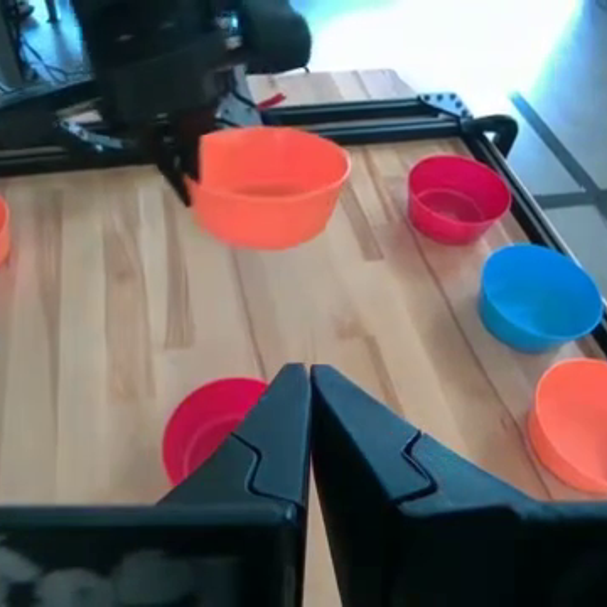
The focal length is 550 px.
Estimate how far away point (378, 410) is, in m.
0.086
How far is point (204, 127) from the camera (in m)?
0.333
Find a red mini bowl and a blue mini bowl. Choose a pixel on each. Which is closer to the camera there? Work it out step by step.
Red mini bowl: at (213, 410), depth ≈ 47.6 cm
Blue mini bowl: at (538, 302), depth ≈ 58.1 cm
Comparison: 47.6 < 58.1
Closer to the camera: red mini bowl
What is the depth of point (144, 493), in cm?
44.9
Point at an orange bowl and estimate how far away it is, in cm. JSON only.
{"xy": [602, 430], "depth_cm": 49.2}
